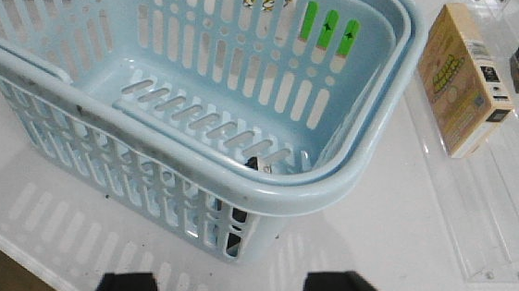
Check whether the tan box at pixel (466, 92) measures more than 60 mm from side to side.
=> Yes.
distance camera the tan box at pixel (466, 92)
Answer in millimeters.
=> 468 mm.
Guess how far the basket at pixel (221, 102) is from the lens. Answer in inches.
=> 19.8 in.
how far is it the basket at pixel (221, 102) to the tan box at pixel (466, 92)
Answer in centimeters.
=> 25.2 cm.
